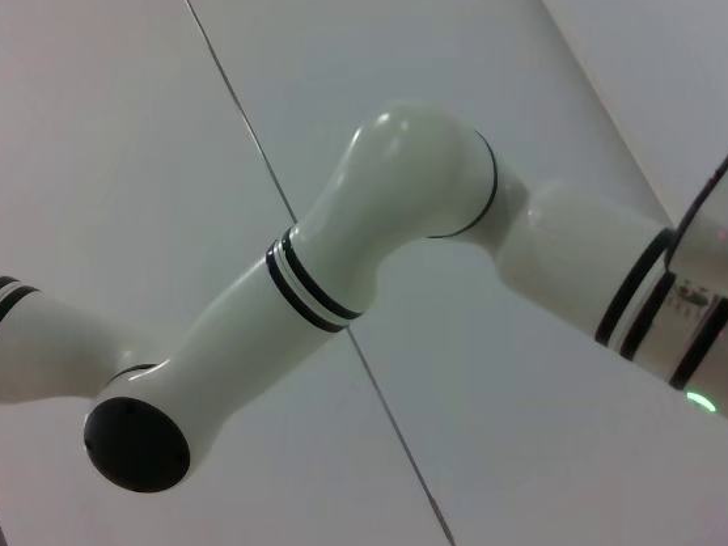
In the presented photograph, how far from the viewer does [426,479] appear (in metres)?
0.85

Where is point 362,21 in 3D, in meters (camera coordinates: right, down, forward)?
(-0.003, -0.309, 0.986)

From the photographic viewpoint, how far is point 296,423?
2.781ft

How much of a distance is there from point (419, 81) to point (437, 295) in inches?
10.51

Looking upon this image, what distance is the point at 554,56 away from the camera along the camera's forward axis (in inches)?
39.21

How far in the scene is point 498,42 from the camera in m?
0.99

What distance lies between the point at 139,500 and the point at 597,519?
482mm

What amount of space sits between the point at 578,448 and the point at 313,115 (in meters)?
0.48

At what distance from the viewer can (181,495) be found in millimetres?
816

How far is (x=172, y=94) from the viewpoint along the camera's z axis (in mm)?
934

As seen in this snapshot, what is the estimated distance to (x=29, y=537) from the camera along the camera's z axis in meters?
0.79

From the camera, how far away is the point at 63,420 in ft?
2.69

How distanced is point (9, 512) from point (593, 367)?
63.8 cm

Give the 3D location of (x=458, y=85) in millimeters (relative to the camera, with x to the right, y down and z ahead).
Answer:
(115, -228, 974)

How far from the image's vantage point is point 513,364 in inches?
35.02

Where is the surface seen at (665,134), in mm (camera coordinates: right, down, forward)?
(331, -152, 883)

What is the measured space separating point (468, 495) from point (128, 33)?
0.66 metres

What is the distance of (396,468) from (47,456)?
360mm
